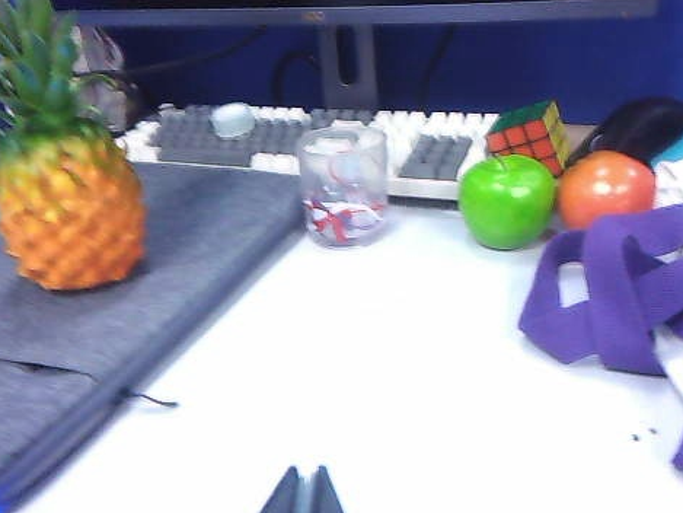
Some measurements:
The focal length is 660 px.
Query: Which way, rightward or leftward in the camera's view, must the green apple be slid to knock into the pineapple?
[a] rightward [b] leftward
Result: [b]
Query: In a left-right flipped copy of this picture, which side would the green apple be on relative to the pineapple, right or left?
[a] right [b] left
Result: [b]
